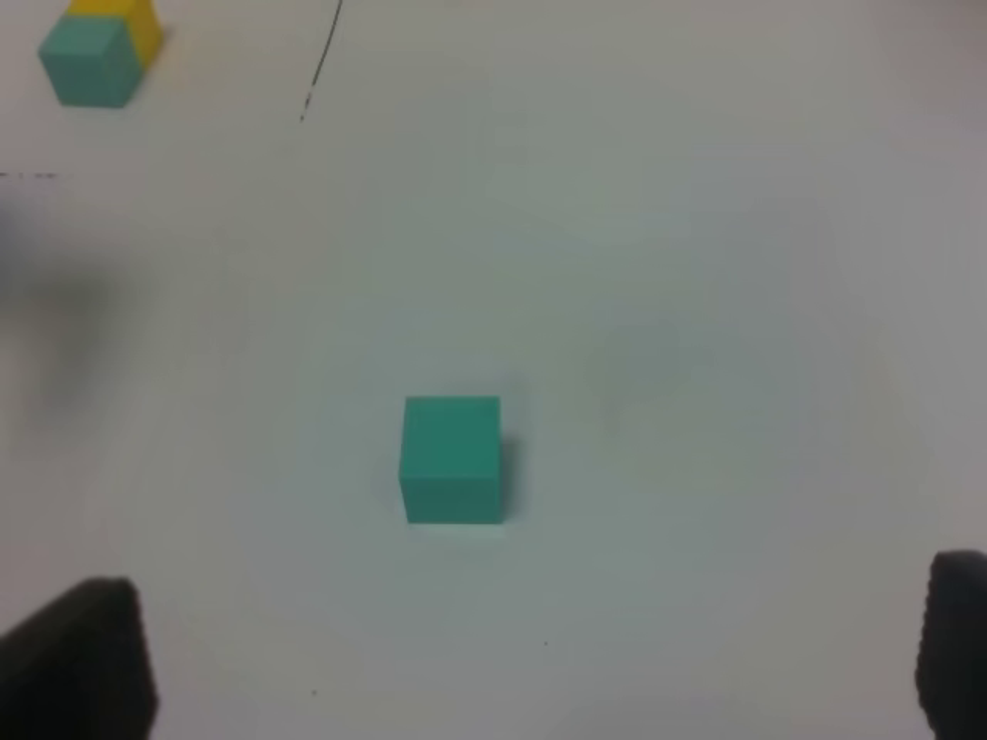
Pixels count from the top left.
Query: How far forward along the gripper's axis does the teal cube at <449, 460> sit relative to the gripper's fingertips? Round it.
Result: ~24 centimetres.
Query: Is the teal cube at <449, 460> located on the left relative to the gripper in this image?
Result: Yes.
